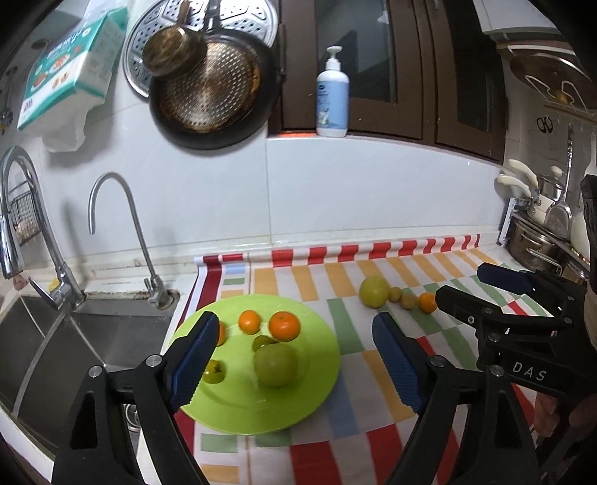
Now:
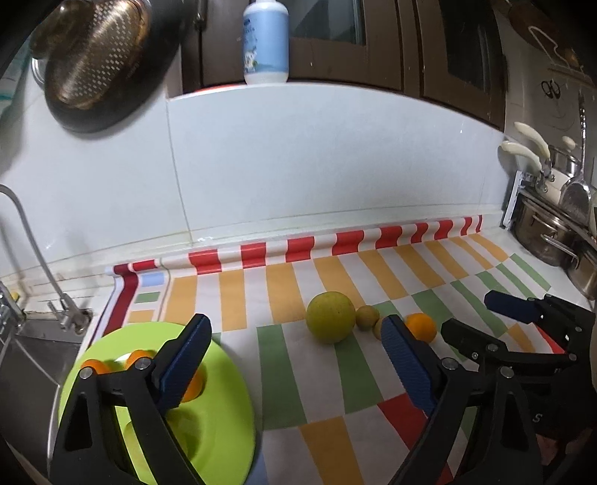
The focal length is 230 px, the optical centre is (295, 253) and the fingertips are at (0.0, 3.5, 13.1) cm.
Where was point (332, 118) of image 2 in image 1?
[375, 164]
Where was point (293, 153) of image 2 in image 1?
[349, 187]
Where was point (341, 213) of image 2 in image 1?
[376, 229]
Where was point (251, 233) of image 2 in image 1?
[315, 239]
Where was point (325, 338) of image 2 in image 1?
[370, 305]
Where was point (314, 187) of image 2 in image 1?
[360, 211]
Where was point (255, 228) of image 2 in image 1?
[318, 237]
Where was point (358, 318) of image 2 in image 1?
[389, 294]
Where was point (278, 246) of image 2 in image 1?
[334, 249]
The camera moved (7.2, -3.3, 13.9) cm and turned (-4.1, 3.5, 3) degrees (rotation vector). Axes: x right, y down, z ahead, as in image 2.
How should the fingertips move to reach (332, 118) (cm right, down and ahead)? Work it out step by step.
In image 1: (375, 164)
Lens distortion: too large to triangulate
Depth ≈ 25.6 cm
Right of the camera ≈ 4.7 cm
Down from the camera ≈ -17.5 cm
Offset = (right, down, depth) - fingertips = (4.7, -17.5, 25.6) - (0.0, 3.5, 13.1) = (4.7, -21.0, 12.5) cm
Between the fingers? no
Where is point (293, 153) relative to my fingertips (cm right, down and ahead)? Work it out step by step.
In image 1: (349, 187)
Lens distortion: too large to triangulate
Depth ≈ 27.4 cm
Right of the camera ≈ -0.3 cm
Down from the camera ≈ -12.9 cm
Offset = (right, down, depth) - fingertips = (-0.3, -12.9, 27.4) - (0.0, 3.5, 13.1) = (-0.3, -16.4, 14.3) cm
Between the fingers? no
